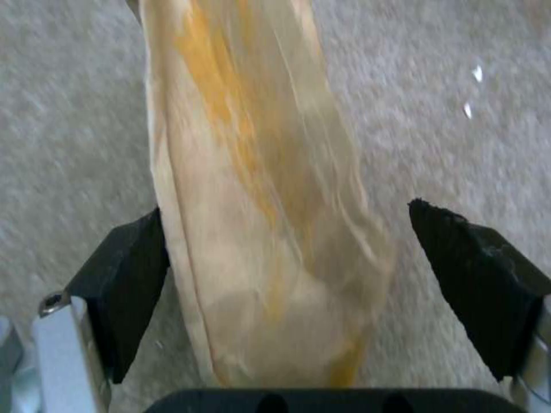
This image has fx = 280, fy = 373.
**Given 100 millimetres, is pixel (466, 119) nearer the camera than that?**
No

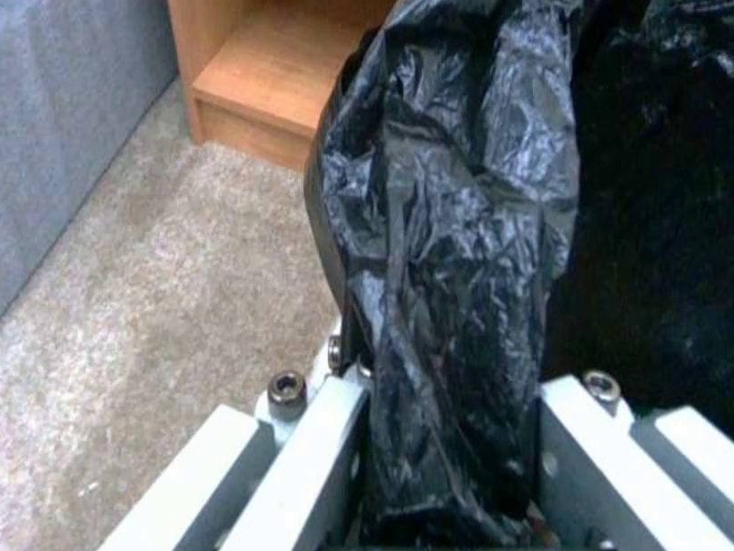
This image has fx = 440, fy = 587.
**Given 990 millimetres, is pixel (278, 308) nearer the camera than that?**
Yes

